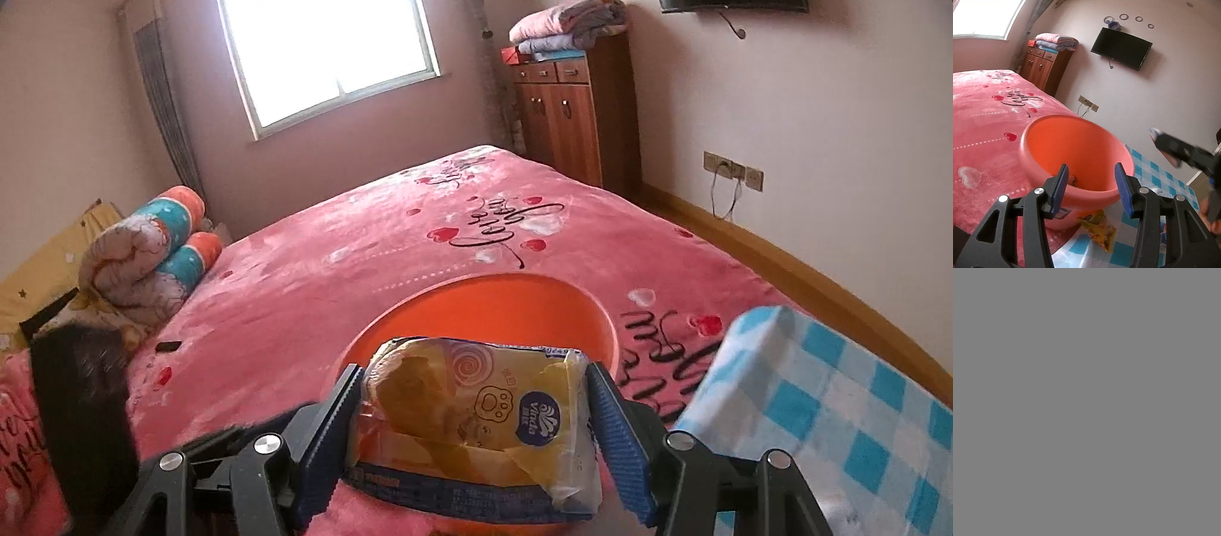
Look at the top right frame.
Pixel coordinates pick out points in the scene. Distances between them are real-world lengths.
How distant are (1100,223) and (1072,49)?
6.664ft

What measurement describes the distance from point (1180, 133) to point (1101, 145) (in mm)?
1465

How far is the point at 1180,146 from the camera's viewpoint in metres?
0.10

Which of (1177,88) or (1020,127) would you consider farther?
(1177,88)

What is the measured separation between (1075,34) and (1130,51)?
104.1cm

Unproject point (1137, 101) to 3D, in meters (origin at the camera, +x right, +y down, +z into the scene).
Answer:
(0.627, -0.409, 1.453)

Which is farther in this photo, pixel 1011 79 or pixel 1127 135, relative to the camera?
pixel 1127 135

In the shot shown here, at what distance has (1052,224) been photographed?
0.759ft

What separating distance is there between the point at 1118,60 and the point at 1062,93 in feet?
3.48

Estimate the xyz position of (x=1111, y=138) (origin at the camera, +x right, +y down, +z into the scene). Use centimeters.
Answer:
(5.8, 1.1, 30.2)

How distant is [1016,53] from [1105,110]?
210.0cm

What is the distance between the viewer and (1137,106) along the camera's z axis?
1477 mm

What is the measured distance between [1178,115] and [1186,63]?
2.241ft

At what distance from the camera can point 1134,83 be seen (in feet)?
4.63

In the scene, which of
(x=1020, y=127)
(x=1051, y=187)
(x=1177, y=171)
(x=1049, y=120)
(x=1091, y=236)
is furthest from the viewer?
(x=1177, y=171)

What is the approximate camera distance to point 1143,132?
1515mm

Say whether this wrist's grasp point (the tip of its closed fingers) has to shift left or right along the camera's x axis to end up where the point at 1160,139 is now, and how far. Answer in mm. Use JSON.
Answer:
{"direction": "right", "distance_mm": 72}

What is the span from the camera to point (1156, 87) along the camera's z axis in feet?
4.22

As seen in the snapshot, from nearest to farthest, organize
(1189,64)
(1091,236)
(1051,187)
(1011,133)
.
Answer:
(1051,187) < (1091,236) < (1011,133) < (1189,64)

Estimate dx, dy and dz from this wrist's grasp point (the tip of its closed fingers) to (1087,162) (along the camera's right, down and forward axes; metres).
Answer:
(-0.005, 0.039, 0.202)

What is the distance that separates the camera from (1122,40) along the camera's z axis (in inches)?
48.33

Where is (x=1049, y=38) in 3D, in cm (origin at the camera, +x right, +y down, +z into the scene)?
(-55.2, -135.6, 137.6)

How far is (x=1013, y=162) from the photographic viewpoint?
38.5 centimetres

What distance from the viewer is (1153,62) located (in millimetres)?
1212

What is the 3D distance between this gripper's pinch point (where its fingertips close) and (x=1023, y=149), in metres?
0.10

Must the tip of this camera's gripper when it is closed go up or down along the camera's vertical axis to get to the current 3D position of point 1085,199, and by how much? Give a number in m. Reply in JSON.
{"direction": "down", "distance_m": 0.039}

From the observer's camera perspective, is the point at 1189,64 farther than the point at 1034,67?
No
